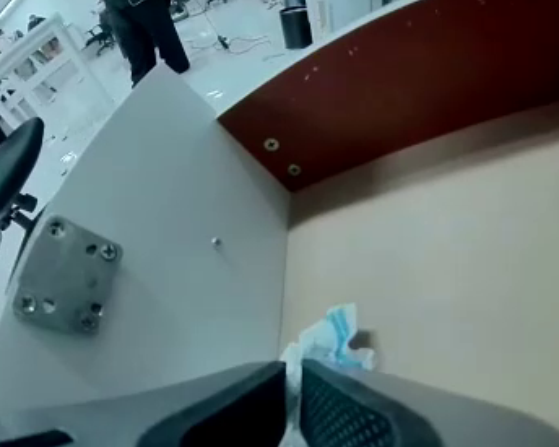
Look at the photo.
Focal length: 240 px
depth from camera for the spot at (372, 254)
It's 156 mm away.
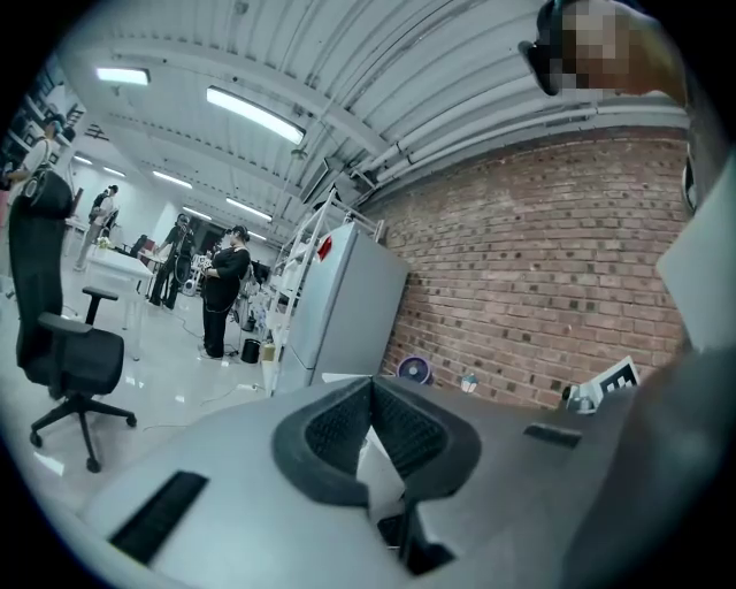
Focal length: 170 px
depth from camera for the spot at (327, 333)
It's 891 mm away.
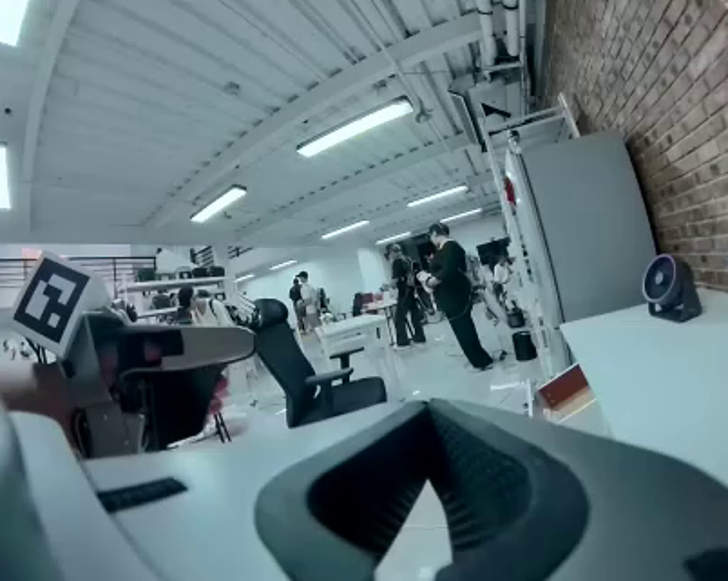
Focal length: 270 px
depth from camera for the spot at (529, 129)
It's 1370 mm away.
